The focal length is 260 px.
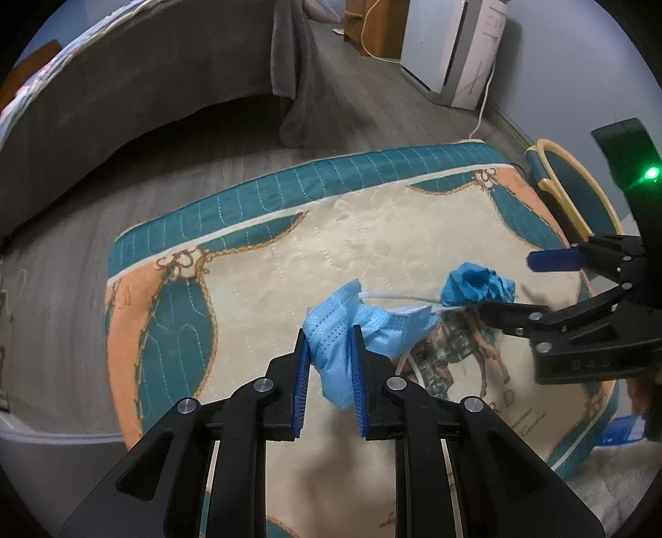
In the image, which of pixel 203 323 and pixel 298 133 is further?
pixel 298 133

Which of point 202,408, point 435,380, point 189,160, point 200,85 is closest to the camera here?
point 202,408

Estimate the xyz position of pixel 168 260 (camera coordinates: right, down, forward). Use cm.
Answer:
(-13.9, -1.1, 18.5)

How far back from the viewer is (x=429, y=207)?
0.224 meters

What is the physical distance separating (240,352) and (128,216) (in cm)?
61.1

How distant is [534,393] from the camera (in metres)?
0.151

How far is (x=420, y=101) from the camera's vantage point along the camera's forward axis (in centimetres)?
79.1

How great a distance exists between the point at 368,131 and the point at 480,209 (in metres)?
0.549

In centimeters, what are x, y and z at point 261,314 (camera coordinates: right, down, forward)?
(-5.1, 3.0, 17.9)

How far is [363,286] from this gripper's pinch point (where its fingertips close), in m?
0.071

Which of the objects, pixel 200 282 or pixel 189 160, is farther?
pixel 189 160

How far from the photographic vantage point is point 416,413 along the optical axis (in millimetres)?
61

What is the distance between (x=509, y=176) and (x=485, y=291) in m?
0.206

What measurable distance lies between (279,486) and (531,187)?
419 mm

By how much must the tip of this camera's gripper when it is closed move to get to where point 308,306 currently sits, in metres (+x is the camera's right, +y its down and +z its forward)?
(-0.016, -0.010, 0.053)

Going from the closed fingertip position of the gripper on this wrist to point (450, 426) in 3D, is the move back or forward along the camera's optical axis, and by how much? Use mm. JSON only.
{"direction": "back", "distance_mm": 70}

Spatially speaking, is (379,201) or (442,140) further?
(442,140)

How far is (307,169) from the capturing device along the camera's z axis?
8.97 inches

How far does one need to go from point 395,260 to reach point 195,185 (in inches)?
22.04

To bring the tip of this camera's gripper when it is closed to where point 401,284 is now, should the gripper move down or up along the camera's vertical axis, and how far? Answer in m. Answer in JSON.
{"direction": "up", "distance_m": 0.026}

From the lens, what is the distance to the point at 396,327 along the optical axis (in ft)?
0.409

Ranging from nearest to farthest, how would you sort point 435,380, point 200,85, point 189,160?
point 435,380 < point 200,85 < point 189,160

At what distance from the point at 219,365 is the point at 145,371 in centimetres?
6.8

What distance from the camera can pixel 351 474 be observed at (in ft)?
0.433

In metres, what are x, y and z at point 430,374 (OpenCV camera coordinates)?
(0.071, 0.073, 0.164)

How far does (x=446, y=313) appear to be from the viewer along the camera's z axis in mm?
184

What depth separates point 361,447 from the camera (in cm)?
14.1
